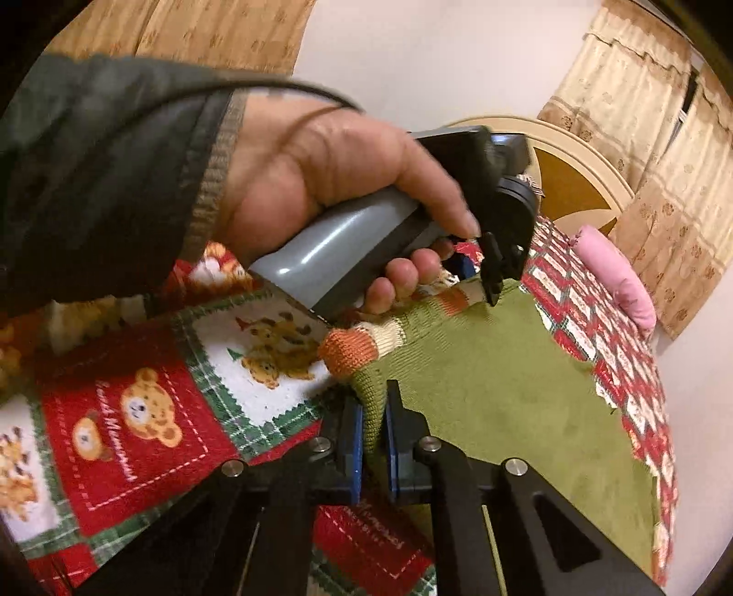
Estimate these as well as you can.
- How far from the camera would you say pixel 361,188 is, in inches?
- 4.1 inches
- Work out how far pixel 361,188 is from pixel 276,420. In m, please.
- 0.105 meters
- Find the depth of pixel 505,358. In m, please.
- 0.192 meters
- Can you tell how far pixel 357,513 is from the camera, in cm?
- 9.6 centimeters
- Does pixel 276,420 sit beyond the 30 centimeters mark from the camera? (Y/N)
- N
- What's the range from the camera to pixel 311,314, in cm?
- 10.9 centimeters
